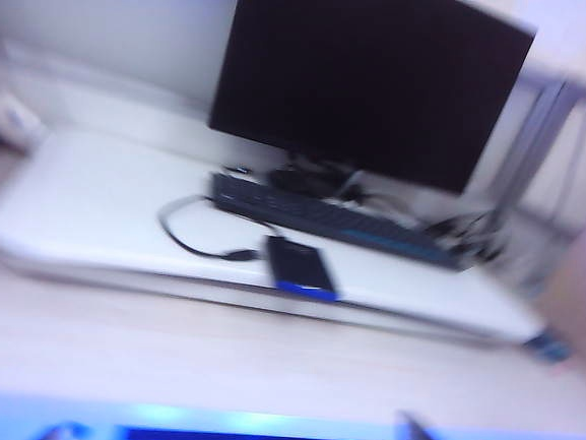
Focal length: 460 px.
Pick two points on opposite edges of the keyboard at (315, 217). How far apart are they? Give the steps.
Real span ≈ 41.4 cm
Endpoints: (213, 189), (450, 254)
Span in the image = sqrt((450 - 213)^2 + (254 - 189)^2) = 246 px
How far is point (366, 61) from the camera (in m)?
0.797
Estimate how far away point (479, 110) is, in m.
0.876
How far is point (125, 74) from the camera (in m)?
0.823
